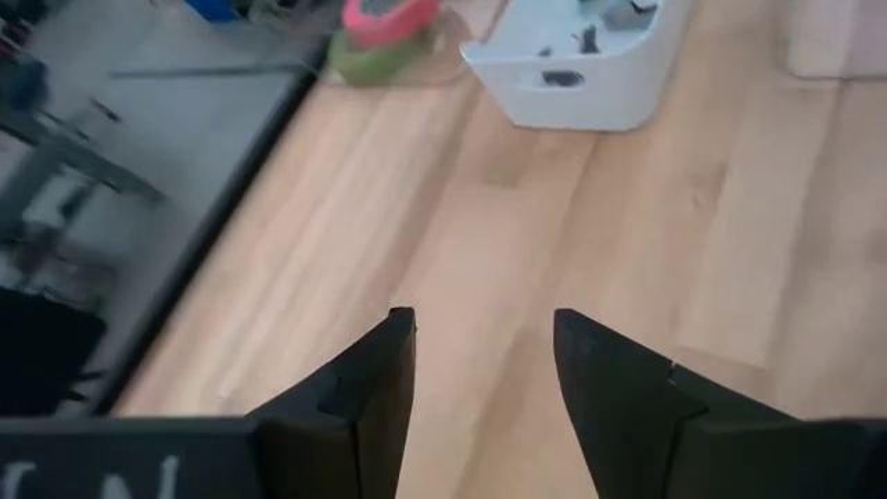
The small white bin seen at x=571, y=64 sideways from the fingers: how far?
6.9 centimeters to the right
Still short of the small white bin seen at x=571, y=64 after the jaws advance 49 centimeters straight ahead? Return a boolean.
false
